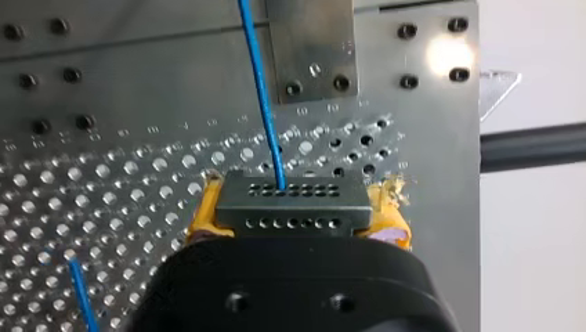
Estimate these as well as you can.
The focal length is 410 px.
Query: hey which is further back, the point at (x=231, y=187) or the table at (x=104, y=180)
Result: The table at (x=104, y=180), I'd say.
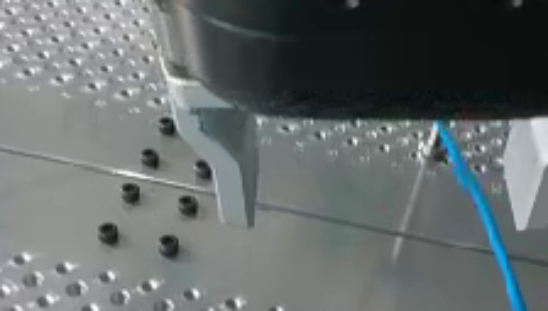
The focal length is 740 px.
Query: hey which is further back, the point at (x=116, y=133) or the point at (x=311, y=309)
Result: The point at (x=116, y=133), I'd say.
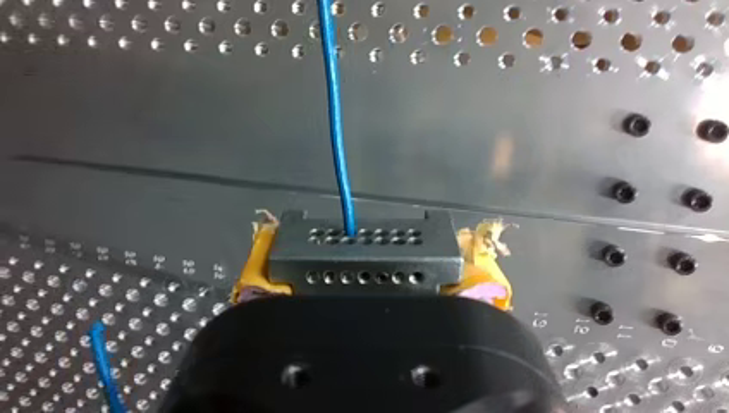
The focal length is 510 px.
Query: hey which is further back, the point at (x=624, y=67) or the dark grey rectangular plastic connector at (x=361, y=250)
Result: The point at (x=624, y=67), I'd say.
